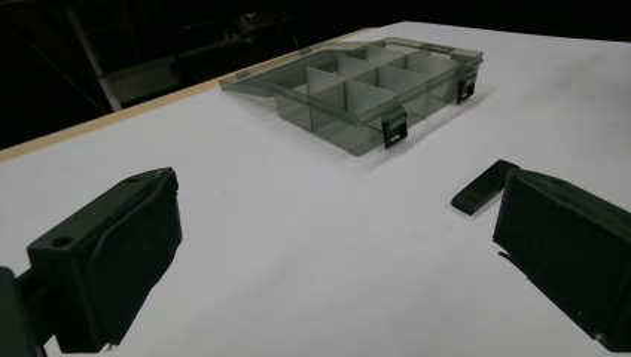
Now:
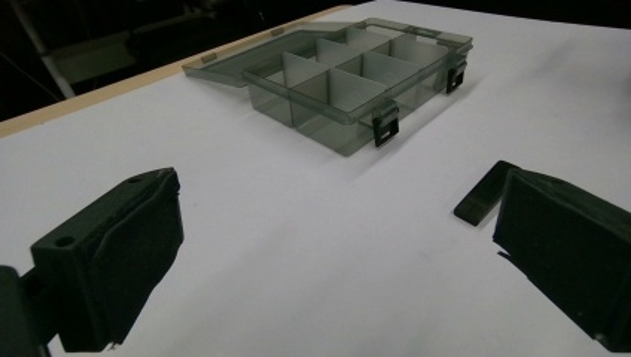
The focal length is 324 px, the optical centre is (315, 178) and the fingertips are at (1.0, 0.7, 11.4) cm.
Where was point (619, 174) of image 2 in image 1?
[619, 175]
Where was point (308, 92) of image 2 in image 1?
[327, 100]
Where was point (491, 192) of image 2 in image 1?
[488, 186]
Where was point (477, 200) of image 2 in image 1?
[473, 192]
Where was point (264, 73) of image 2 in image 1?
[290, 85]
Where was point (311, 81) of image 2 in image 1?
[330, 90]
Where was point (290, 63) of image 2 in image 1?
[313, 76]
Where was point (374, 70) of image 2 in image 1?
[388, 82]
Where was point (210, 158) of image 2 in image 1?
[237, 157]
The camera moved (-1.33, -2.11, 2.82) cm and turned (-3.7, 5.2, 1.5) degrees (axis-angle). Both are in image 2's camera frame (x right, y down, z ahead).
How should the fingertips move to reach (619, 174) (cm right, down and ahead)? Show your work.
Match in image 1: (619, 175)
Lens distortion: small
Without the rotation = (619, 175) rotated by (3.7, -5.2, -1.5) degrees = (568, 148)
Disparity in x = 568 - 619 = -51 px
Pixels from centre = 568 - 315 = 253 px
Depth = (focal length * move right - pixels from centre * move ahead) / disparity = (324 * (-1.33) - 253 * 2.82) / (-51) = (-430.92 - 713.46) / (-51) = -1144.38 / (-51) = 22.4 cm
Right of the camera: about 21.2 cm
Down from the camera: about -0.3 cm
Offset = (right, down, depth) - fingertips = (21.2, -0.3, 22.4) - (1.0, 0.7, 11.4) = (20.2, -1.0, 11.0) cm
Would the fingertips close on that exact spot? no
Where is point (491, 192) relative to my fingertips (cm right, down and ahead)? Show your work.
Match in image 1: (488, 186)
Lens distortion: small
Without the rotation = (488, 186) rotated by (3.7, -5.2, -1.5) degrees = (452, 161)
Disparity in x = 452 - 491 = -39 px
Pixels from centre = 452 - 315 = 137 px
Depth = (focal length * move right - pixels from centre * move ahead) / disparity = (324 * (-1.33) - 137 * 2.82) / (-39) = (-430.92 - 386.34) / (-39) = -817.26 / (-39) = 21.0 cm
Right of the camera = (x - centre x) * depth / focal length = (491 - 315) * 21.0 / 324 = 11.4 cm
Down from the camera = (y - centre y) * depth / focal length = (192 - 178) * 21.0 / 324 = 0.9 cm
Offset = (right, down, depth) - fingertips = (11.4, 0.9, 21.0) - (1.0, 0.7, 11.4) = (10.4, 0.2, 9.6) cm
Would the fingertips close on that exact spot? no
